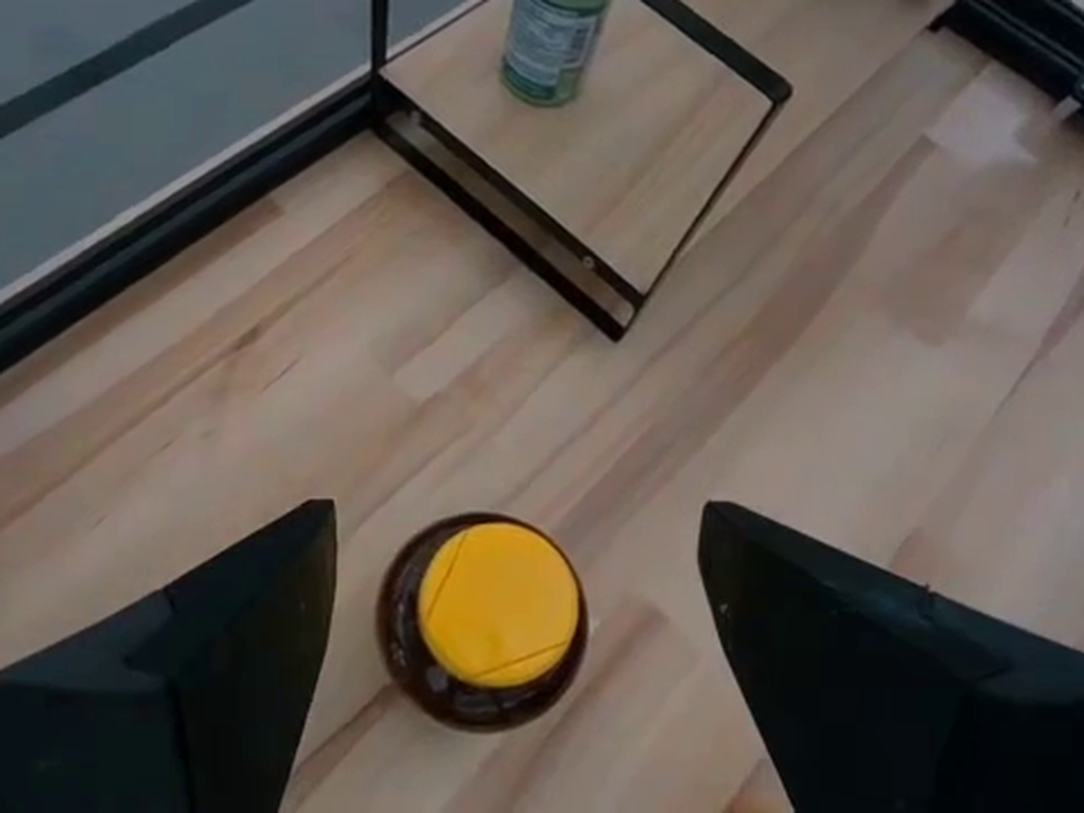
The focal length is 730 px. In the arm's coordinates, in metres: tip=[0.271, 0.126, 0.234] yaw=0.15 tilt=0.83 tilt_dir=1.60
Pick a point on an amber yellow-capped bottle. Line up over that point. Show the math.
Amber yellow-capped bottle: pixel (482, 626)
Spot straight below the gripper: (450, 657)
Error right in the image: about 0.009 m
Error up in the image: about 0.009 m
Image right, in the arm's axes = (cos(yaw), sin(yaw)) = (cos(0.15), sin(0.15)) = (0.989, 0.149)
Image up, in the arm's axes = (-sin(yaw), cos(yaw)) = (-0.149, 0.989)
Move = error right * image right + error up * image up = 0.009 * (0.989, 0.149) + 0.009 * (-0.149, 0.989) = (0.008, 0.010) m
Goal = tip + move = (0.271, 0.126) + (0.008, 0.010) = (0.279, 0.136) m
Length of the move = sqrt(0.008^2 + 0.010^2) = 0.013 m
Already lined up (within 0.02 m)? 0.013 < 0.02, so yes
